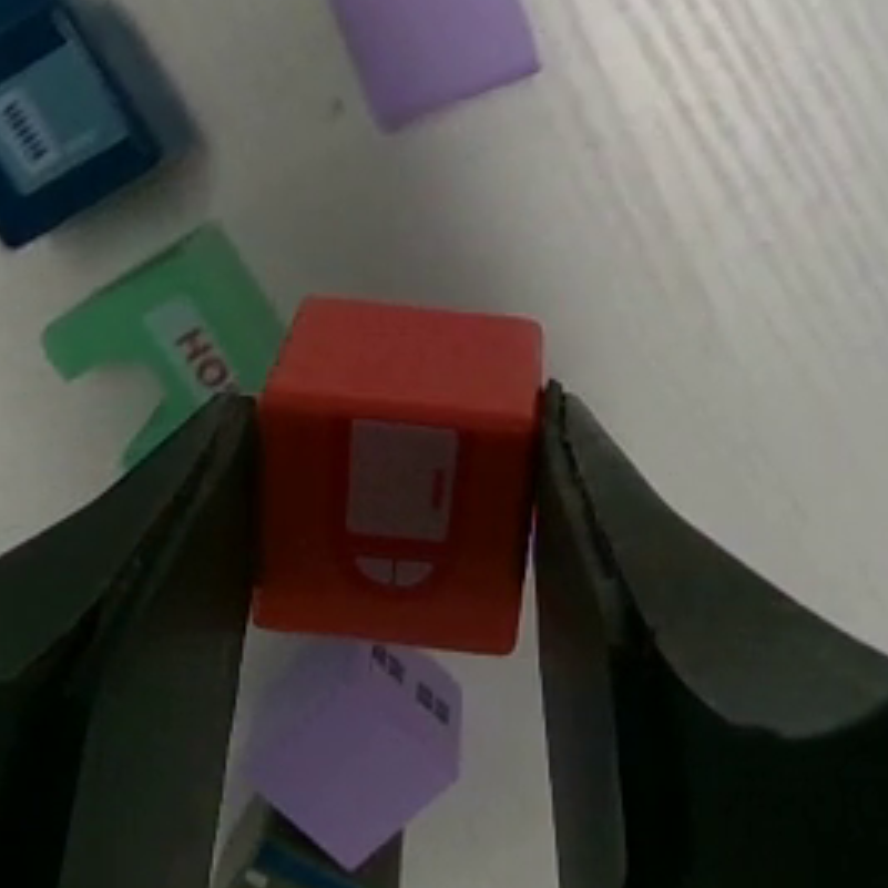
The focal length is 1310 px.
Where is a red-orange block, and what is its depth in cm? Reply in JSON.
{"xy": [397, 410], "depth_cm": 13.3}
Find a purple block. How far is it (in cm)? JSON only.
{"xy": [427, 1], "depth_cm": 22.2}
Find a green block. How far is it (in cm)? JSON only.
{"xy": [191, 317], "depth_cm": 21.9}
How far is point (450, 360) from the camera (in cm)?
14.2
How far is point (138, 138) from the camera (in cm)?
19.8
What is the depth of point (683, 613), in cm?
8.5
